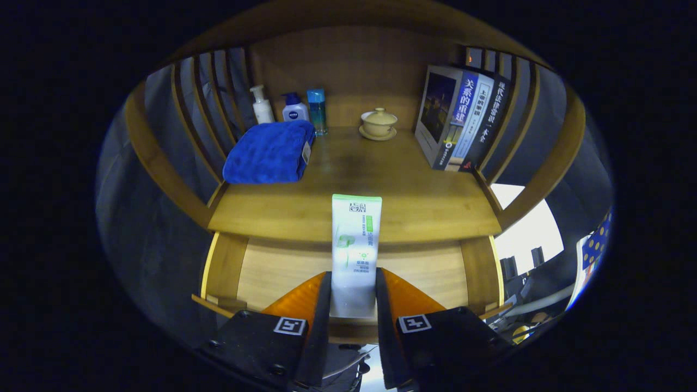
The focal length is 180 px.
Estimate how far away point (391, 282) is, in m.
0.12
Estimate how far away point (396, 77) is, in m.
0.34
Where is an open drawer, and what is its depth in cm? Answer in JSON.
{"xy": [272, 272], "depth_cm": 34.0}
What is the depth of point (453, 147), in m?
0.30
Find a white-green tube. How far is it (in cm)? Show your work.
Location: (356, 245)
Opposite edges: (332, 255), (377, 258)
Size in the image = sqrt((377 - 332)^2 + (258 - 255)^2) = 45 px
True size ≈ 3.4 cm
Distance = focal length * true size / size in the image = 180 * 3.4 / 45 = 13.6 cm
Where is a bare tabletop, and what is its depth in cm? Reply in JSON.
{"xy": [414, 179], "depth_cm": 34.2}
